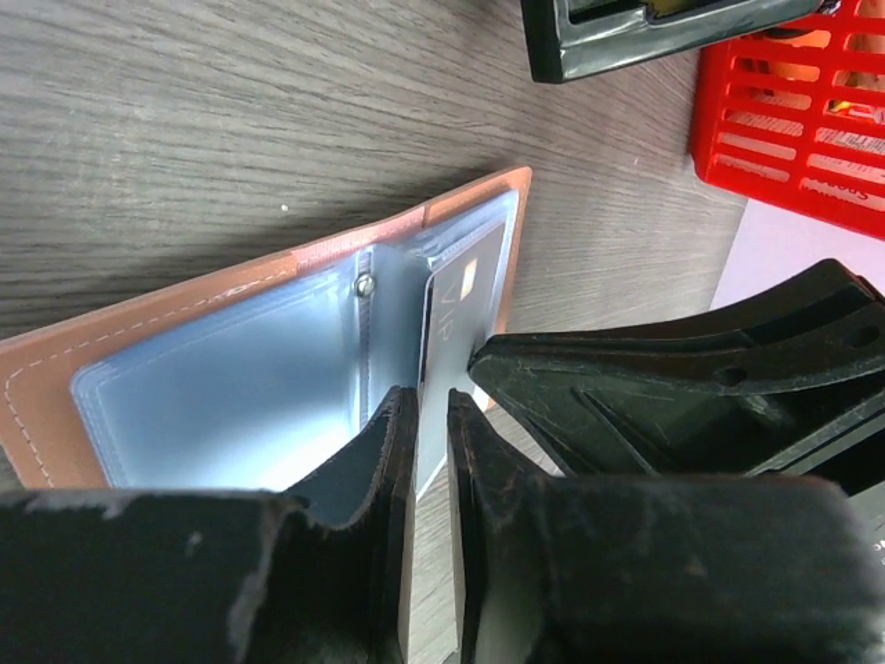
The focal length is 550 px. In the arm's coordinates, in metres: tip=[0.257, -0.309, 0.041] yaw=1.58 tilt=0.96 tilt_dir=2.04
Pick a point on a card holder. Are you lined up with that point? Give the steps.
Card holder: pixel (208, 298)
Spot straight below the gripper: (360, 368)
Error right in the image ~ -0.045 m
Error up in the image ~ 0.041 m
Image right, in the arm's axes = (cos(yaw), sin(yaw)) = (cos(1.58), sin(1.58)) = (-0.009, 1.000)
Image up, in the arm's axes = (-sin(yaw), cos(yaw)) = (-1.000, -0.009)
Move = error right * image right + error up * image up = -0.045 * (-0.009, 1.000) + 0.041 * (-1.000, -0.009) = (-0.041, -0.045) m
Goal = tip + move = (0.257, -0.309) + (-0.041, -0.045) = (0.216, -0.354) m
Distance to move = sqrt((-0.041)**2 + (-0.045)**2) = 0.061 m
Lined up (within 0.02 m)? 0.061 >= 0.02, so no
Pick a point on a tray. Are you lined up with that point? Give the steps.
Tray: pixel (650, 35)
Spot straight below the gripper: (360, 368)
Error right in the image ~ 0.053 m
Error up in the image ~ 0.090 m
Image right, in the arm's axes = (cos(yaw), sin(yaw)) = (cos(1.58), sin(1.58)) = (-0.009, 1.000)
Image up, in the arm's axes = (-sin(yaw), cos(yaw)) = (-1.000, -0.009)
Move = error right * image right + error up * image up = 0.053 * (-0.009, 1.000) + 0.090 * (-1.000, -0.009) = (-0.090, 0.052) m
Goal = tip + move = (0.257, -0.309) + (-0.090, 0.052) = (0.167, -0.257) m
Distance to move = sqrt((-0.090)**2 + 0.052**2) = 0.104 m
Lined up (within 0.02 m)? 0.104 >= 0.02, so no
